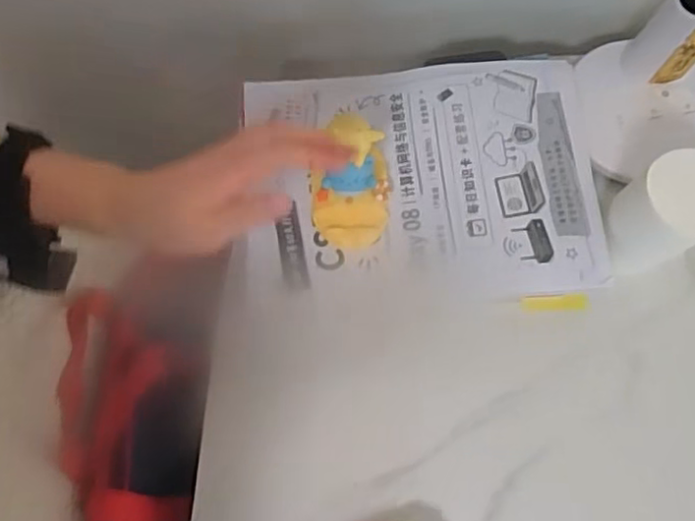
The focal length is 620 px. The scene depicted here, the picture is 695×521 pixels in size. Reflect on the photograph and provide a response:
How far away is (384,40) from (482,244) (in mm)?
270

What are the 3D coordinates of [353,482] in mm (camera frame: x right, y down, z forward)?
(5, 184, 529)

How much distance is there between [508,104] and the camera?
540 millimetres

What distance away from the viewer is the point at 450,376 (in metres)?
0.531

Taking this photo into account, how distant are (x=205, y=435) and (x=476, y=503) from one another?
0.232m

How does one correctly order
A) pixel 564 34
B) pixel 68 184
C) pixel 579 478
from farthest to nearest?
1. pixel 564 34
2. pixel 579 478
3. pixel 68 184

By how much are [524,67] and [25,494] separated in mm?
536

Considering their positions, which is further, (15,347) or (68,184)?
(15,347)

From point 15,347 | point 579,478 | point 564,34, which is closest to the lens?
point 15,347

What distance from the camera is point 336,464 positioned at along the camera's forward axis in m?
0.532

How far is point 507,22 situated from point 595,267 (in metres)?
0.283

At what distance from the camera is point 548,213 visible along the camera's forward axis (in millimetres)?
515

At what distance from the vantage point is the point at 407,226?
0.521 meters

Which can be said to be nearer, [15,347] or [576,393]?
[15,347]

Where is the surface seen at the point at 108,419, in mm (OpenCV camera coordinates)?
(-193, 128, 510)

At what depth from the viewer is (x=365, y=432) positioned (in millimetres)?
534

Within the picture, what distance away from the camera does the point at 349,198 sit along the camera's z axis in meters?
0.510

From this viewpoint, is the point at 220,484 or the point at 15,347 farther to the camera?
the point at 220,484

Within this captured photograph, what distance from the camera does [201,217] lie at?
38.2 cm

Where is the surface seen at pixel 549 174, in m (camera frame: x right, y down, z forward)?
(0.173, -0.074, 0.526)

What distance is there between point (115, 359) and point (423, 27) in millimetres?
438

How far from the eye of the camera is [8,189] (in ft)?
1.278

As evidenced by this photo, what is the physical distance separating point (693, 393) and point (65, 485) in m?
0.527
